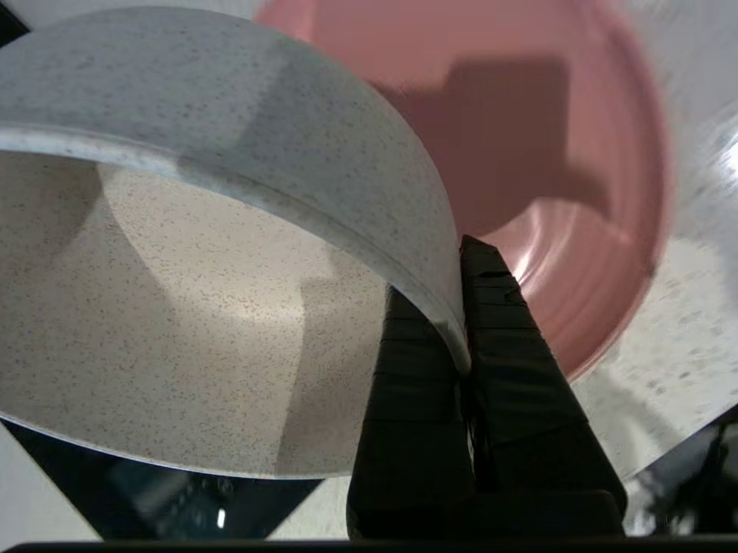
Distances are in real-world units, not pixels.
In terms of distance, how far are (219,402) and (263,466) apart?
0.03 m

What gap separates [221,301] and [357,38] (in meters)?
0.13

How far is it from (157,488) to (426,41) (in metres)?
0.36

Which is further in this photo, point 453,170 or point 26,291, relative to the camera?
point 453,170

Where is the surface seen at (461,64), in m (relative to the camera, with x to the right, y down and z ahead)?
(0.039, -0.089, 0.207)

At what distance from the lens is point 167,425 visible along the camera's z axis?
0.19 metres

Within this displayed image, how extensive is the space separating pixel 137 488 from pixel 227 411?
10.09 inches

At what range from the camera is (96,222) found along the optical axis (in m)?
0.17

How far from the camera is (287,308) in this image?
0.20 meters

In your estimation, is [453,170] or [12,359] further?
[453,170]

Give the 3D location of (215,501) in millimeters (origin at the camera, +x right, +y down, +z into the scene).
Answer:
(-106, 156, 346)

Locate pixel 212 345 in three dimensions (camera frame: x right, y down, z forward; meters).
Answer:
(-0.061, 0.027, 0.199)

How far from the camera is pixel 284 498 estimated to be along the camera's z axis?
314 millimetres

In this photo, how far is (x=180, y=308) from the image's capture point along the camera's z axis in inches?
7.74

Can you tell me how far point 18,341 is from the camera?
16.1cm

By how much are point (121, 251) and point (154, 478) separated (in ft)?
0.84

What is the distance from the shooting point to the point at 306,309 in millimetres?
201

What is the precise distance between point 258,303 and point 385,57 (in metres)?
0.12

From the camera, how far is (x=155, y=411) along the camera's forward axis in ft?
0.61

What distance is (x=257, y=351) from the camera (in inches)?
7.92

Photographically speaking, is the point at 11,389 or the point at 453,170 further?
the point at 453,170
